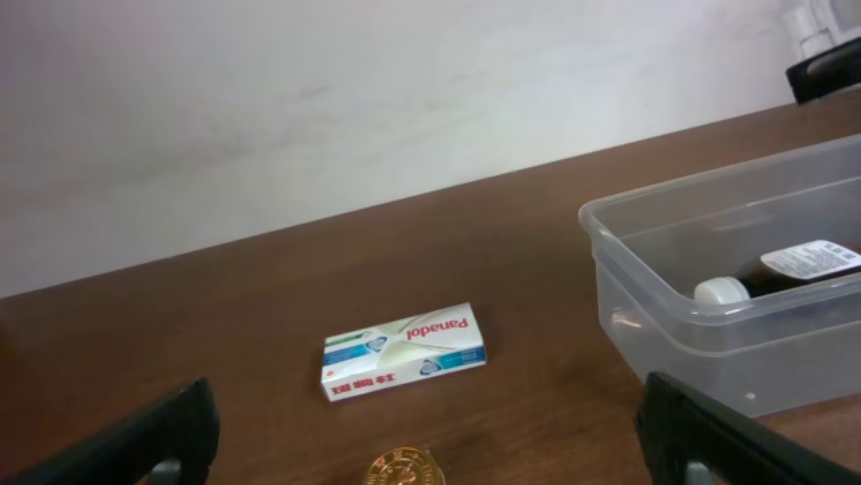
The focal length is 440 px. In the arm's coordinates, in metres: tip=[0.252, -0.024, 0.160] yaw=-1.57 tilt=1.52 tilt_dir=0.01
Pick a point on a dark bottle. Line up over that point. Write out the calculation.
Dark bottle: at (814, 262)
Going straight down, the gripper lands: below the picture
Offset right in the picture ≈ 0.246 m
Offset up in the picture ≈ 0.190 m
Picture right, in the arm's axes = (cos(yaw), sin(yaw)) = (cos(-1.57), sin(-1.57)) = (0.001, -1.000)
Picture up, in the arm's axes = (-sin(yaw), cos(yaw)) = (1.000, 0.001)
Move = offset right × picture right + offset up × picture up = 0.246 × (0.001, -1.000) + 0.190 × (1.000, 0.001) = (0.190, -0.246) m
Target = tip + move = (0.252, -0.024) + (0.190, -0.246) = (0.442, -0.270) m
Distance to move = √(0.190² + (-0.246)²) = 0.311 m
Already lined up (within 0.02 m)? 0.311 ≥ 0.02, so no
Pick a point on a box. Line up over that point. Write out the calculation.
Box: at (420, 348)
Going straight down, the gripper lands: below the picture
Offset right in the picture ≈ -0.037 m
Offset up in the picture ≈ 0.180 m
Picture right, in the arm's axes = (cos(yaw), sin(yaw)) = (cos(-1.57), sin(-1.57)) = (0.001, -1.000)
Picture up, in the arm's axes = (-sin(yaw), cos(yaw)) = (1.000, 0.001)
Move = offset right × picture right + offset up × picture up = -0.037 × (0.001, -1.000) + 0.180 × (1.000, 0.001) = (0.180, 0.037) m
Target = tip + move = (0.252, -0.024) + (0.180, 0.037) = (0.432, 0.013) m
Distance to move = √(0.180² + 0.037²) = 0.184 m
Already lined up (within 0.02 m)? 0.184 ≥ 0.02, so no
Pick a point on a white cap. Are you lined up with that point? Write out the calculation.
White cap: at (721, 290)
Going straight down, the gripper lands: below the picture
Offset right in the picture ≈ 0.171 m
Offset up in the picture ≈ 0.168 m
Picture right, in the arm's axes = (cos(yaw), sin(yaw)) = (cos(-1.57), sin(-1.57)) = (0.001, -1.000)
Picture up, in the arm's axes = (-sin(yaw), cos(yaw)) = (1.000, 0.001)
Move = offset right × picture right + offset up × picture up = 0.171 × (0.001, -1.000) + 0.168 × (1.000, 0.001) = (0.168, -0.171) m
Target = tip + move = (0.252, -0.024) + (0.168, -0.171) = (0.420, -0.195) m
Distance to move = √(0.168² + (-0.171)²) = 0.240 m
Lined up (within 0.02 m)? 0.240 ≥ 0.02, so no
